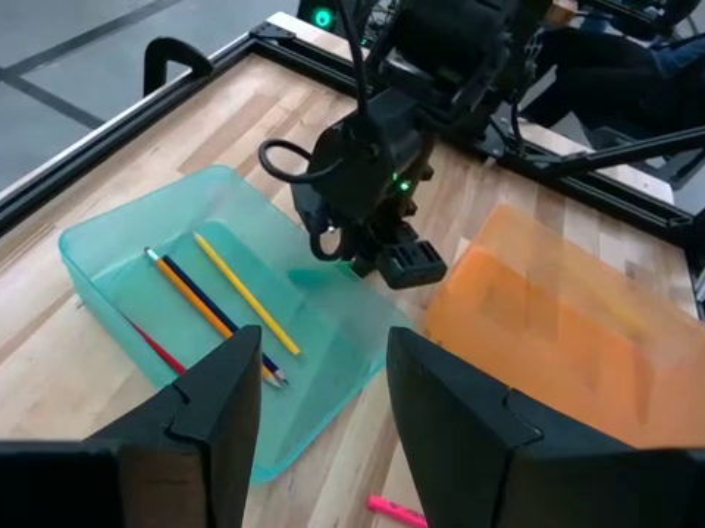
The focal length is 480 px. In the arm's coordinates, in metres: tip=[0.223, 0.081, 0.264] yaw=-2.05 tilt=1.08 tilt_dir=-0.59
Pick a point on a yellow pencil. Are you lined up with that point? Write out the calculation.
Yellow pencil: at (203, 242)
Going straight down, the gripper lands: below the image
Gap right in the image ~ -0.046 m
Gap up in the image ~ 0.287 m
Image right, in the arm's axes = (cos(yaw), sin(yaw)) = (cos(-2.05), sin(-2.05)) = (-0.461, -0.887)
Image up, in the arm's axes = (-sin(yaw), cos(yaw)) = (0.887, -0.461)
Move = gap right * image right + gap up * image up = -0.046 * (-0.461, -0.887) + 0.287 * (0.887, -0.461) = (0.276, -0.092) m
New position = tip + move = (0.223, 0.081) + (0.276, -0.092) = (0.499, -0.011) m
Length of the move = sqrt(0.276**2 + (-0.092)**2) = 0.291 m
Lined up (within 0.02 m)? 0.291 >= 0.02, so no
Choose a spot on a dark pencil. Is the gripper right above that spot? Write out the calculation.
Dark pencil: at (166, 258)
Going straight down, the gripper lands: below the image
Gap right in the image ~ -0.078 m
Gap up in the image ~ 0.256 m
Image right, in the arm's axes = (cos(yaw), sin(yaw)) = (cos(-2.05), sin(-2.05)) = (-0.461, -0.887)
Image up, in the arm's axes = (-sin(yaw), cos(yaw)) = (0.887, -0.461)
Move = gap right * image right + gap up * image up = -0.078 * (-0.461, -0.887) + 0.256 * (0.887, -0.461) = (0.263, -0.049) m
New position = tip + move = (0.223, 0.081) + (0.263, -0.049) = (0.486, 0.032) m
Length of the move = sqrt(0.263**2 + (-0.049)**2) = 0.268 m
Lined up (within 0.02 m)? 0.268 >= 0.02, so no
